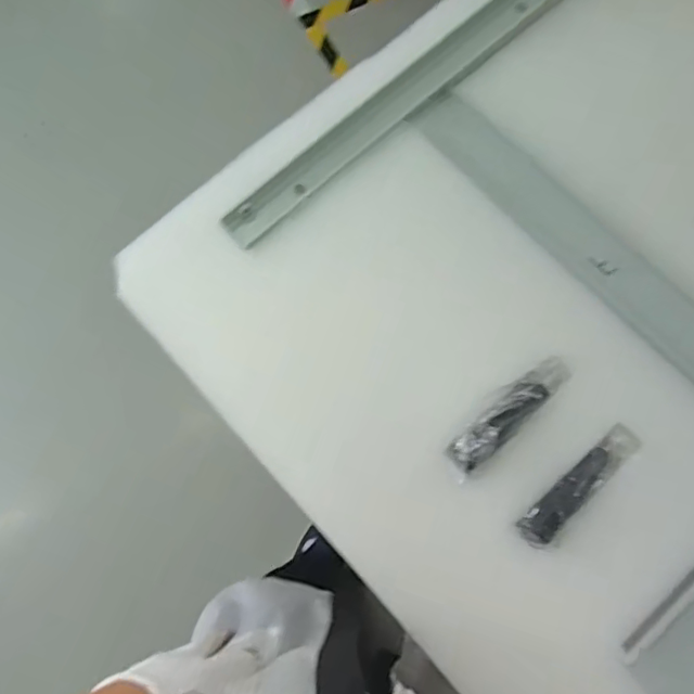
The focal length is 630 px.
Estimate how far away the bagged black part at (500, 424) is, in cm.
52.5
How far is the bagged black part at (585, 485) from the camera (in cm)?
51.0
